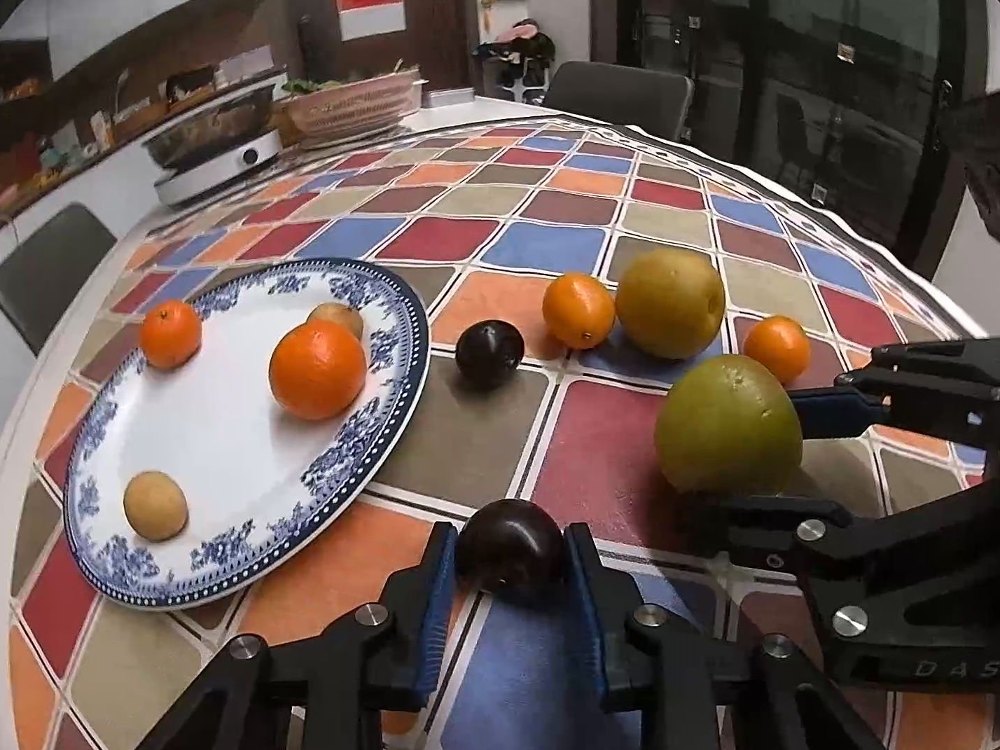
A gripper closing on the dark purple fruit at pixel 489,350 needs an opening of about 3 centimeters.
